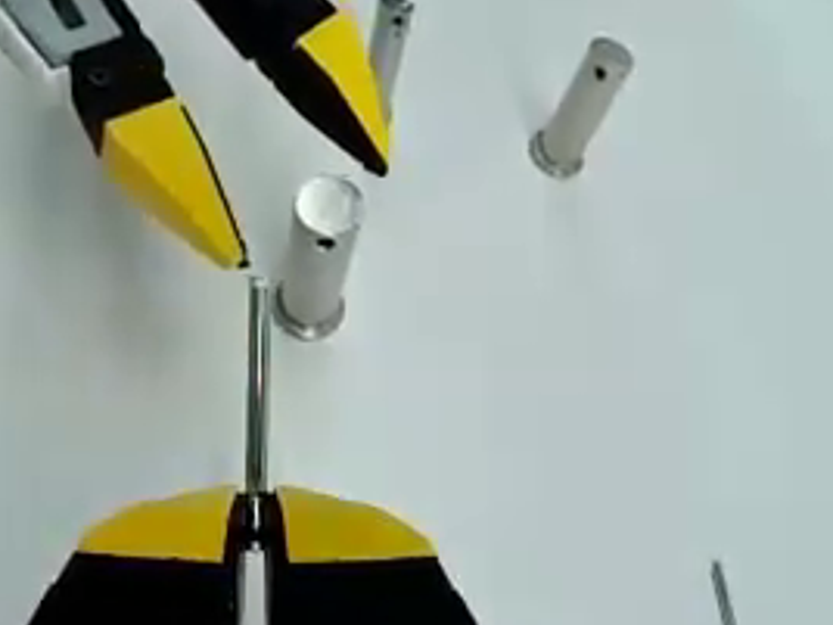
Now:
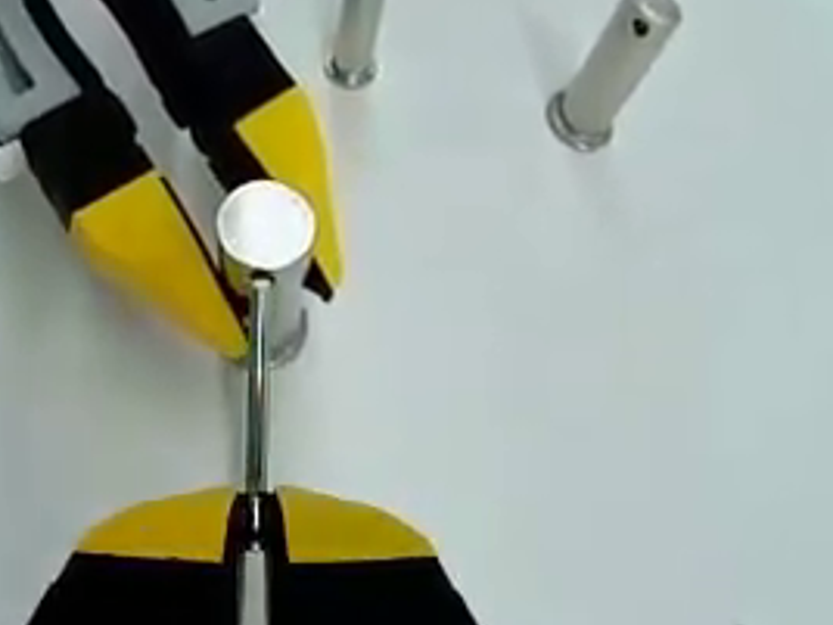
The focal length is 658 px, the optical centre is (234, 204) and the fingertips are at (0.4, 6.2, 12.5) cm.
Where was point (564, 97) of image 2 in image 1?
[543, 135]
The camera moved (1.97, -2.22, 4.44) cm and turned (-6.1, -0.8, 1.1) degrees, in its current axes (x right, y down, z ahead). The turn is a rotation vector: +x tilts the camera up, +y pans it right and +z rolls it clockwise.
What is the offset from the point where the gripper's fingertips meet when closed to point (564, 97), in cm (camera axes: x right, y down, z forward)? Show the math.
In image 1: (543, 135)
Lens distortion: too large to triangulate
Depth by eye ~ 21.4 cm
Right of the camera ~ 11.9 cm
Down from the camera ~ -3.9 cm
From the fingertips = (right, down, depth) - fingertips = (11.9, -3.9, 21.4) - (0.4, 6.2, 12.5) = (11.5, -10.1, 8.9) cm
Would the fingertips close on that exact spot? no
